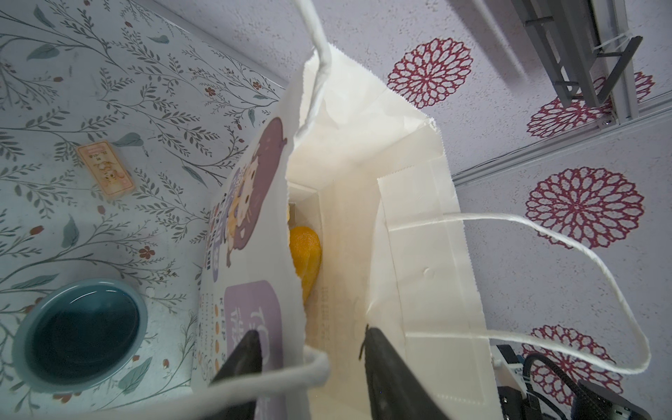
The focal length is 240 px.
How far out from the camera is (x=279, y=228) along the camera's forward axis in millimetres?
88

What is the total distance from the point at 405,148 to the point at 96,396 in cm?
35.5

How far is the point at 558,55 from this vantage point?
358mm

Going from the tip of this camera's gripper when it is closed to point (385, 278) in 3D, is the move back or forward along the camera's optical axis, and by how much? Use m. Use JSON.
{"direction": "forward", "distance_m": 0.093}

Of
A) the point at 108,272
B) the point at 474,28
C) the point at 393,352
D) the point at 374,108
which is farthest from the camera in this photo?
the point at 474,28

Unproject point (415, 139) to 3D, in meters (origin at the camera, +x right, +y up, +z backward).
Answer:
(0.077, 0.050, -0.182)

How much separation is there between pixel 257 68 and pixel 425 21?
1.022 feet

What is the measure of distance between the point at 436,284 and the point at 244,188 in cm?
14.4

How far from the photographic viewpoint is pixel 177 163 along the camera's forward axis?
0.319 meters

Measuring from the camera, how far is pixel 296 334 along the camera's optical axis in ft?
0.246

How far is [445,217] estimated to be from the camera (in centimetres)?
16.8

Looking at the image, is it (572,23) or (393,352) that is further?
(572,23)

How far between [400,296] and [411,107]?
0.128m

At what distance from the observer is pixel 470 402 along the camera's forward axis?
136 millimetres

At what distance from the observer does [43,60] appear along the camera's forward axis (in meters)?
0.264

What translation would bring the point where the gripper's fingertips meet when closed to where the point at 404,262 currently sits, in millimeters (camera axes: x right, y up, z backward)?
(68, 12, -86)

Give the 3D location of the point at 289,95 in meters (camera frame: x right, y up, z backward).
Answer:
(-0.013, 0.051, -0.114)

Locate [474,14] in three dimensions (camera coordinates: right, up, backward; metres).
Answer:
(0.269, 0.308, -0.397)

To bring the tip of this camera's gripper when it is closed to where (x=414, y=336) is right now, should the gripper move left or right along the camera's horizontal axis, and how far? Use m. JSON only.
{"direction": "right", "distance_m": 0.069}

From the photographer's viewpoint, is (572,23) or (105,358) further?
(572,23)

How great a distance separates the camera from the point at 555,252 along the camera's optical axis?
0.634m

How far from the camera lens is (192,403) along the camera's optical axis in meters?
0.061

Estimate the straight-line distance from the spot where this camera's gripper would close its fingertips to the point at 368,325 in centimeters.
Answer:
11.2

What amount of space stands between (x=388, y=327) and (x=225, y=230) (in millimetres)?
137

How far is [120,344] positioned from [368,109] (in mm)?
296

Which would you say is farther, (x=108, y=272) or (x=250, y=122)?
(x=250, y=122)

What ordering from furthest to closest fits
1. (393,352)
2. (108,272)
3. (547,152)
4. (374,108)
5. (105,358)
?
1. (547,152)
2. (108,272)
3. (105,358)
4. (374,108)
5. (393,352)
